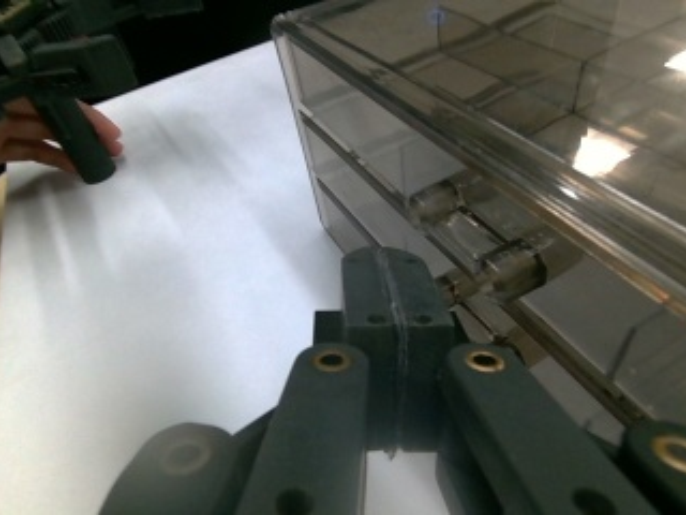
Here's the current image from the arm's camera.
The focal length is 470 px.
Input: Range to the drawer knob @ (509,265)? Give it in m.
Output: It's 0.080 metres away.
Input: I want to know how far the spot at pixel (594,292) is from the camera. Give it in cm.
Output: The spot at pixel (594,292) sits about 6.5 centimetres away.
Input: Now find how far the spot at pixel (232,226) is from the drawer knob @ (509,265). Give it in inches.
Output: Looks like 7.9 inches.
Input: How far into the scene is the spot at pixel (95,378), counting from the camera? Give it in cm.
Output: Depth: 20.3 centimetres.
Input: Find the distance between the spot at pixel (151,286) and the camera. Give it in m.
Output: 0.237 metres, roughly.
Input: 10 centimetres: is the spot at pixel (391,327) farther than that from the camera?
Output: No
